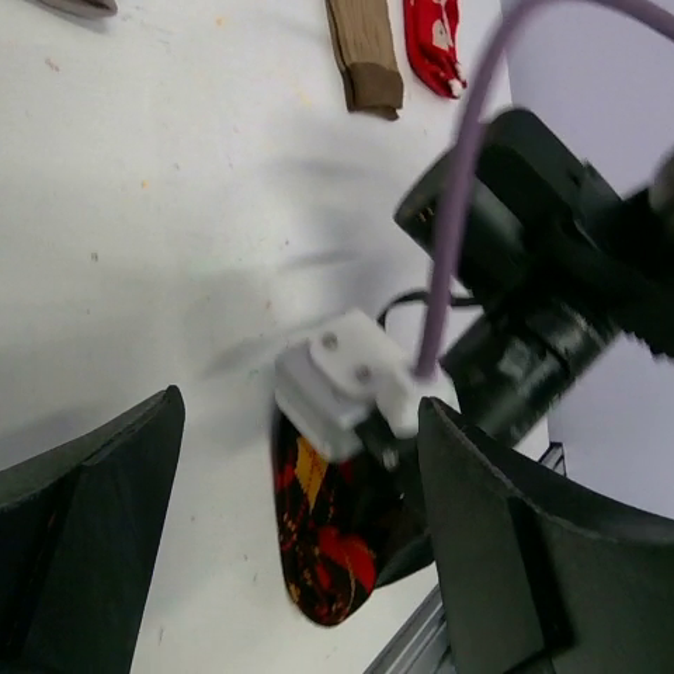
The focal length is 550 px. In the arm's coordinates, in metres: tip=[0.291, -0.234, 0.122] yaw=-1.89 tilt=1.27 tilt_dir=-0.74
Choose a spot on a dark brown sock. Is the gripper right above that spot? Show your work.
Dark brown sock: pixel (358, 21)
Where the gripper would land: (80, 413)
Offset right in the image ≈ 0.167 m
Offset up in the image ≈ 0.281 m
Image right, in the arm's axes = (cos(yaw), sin(yaw)) = (cos(-1.89), sin(-1.89)) = (-0.314, -0.949)
Image up, in the arm's axes = (-sin(yaw), cos(yaw)) = (0.949, -0.314)
Move = offset right × image right + offset up × image up = 0.167 × (-0.314, -0.949) + 0.281 × (0.949, -0.314) = (0.214, -0.247) m
Goal = tip + move = (0.291, -0.234) + (0.214, -0.247) = (0.505, -0.481) m
Distance to move = √(0.214² + (-0.247)²) = 0.327 m
Lined up (within 0.02 m)? 0.327 ≥ 0.02, so no
